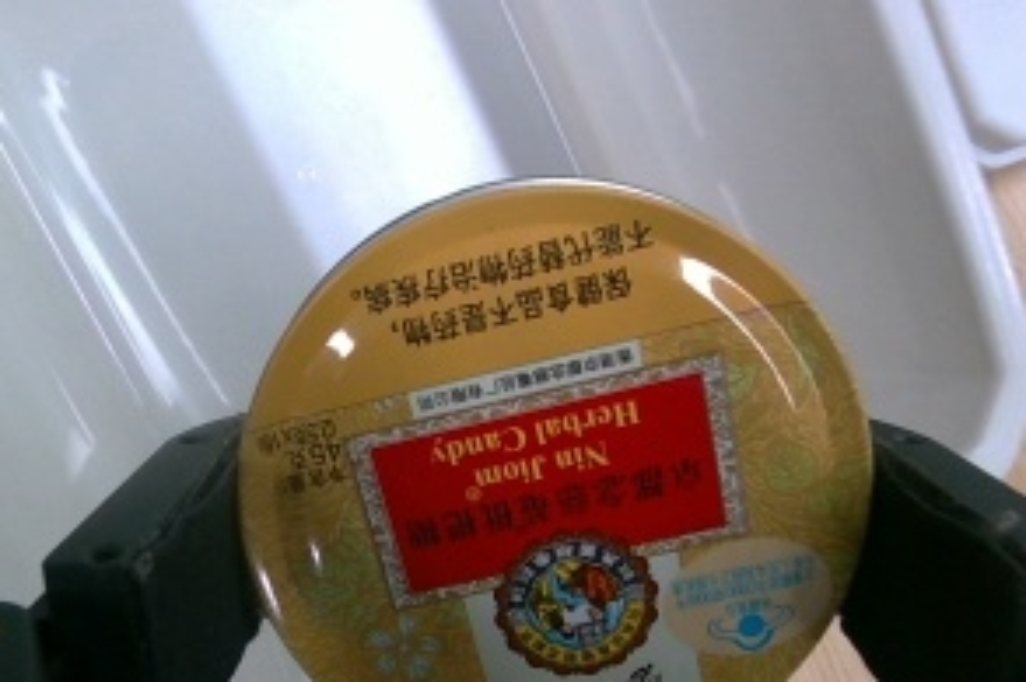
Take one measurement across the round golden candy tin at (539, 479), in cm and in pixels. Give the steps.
True size ≈ 6.5 cm
Edge pixels: (243, 479), (870, 479)
Size in the image = 870 − 243 = 627 px
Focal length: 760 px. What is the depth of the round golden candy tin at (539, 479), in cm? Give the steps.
Distance = focal length × true size / size in the image = 760 × 6.5 / 627 = 7.9 cm
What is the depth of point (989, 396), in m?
0.261
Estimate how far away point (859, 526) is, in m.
0.080
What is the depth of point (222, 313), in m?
0.224
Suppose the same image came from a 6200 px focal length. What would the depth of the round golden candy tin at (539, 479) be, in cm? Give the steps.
Distance = focal length × true size / size in the image = 6200 × 6.5 / 627 = 64.3 cm
